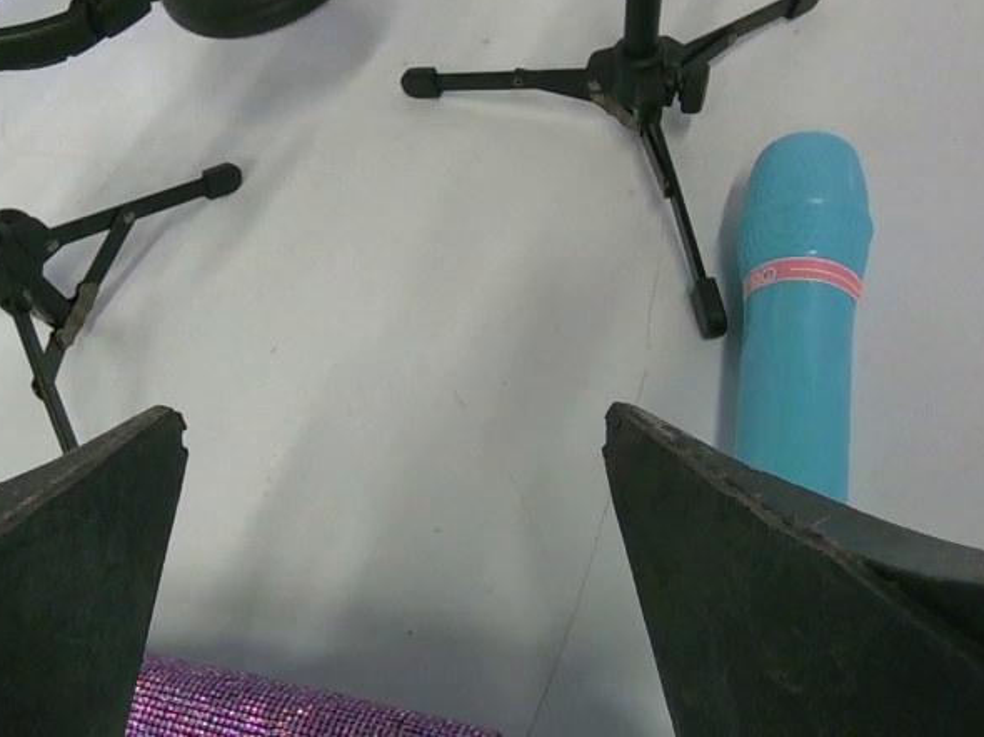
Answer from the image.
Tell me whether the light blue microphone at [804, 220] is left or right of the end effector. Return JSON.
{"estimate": "right"}
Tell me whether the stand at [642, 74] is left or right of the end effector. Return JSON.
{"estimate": "right"}
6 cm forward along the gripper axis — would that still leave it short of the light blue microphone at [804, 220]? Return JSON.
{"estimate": true}
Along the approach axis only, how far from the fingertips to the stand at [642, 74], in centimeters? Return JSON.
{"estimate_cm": 20.1}
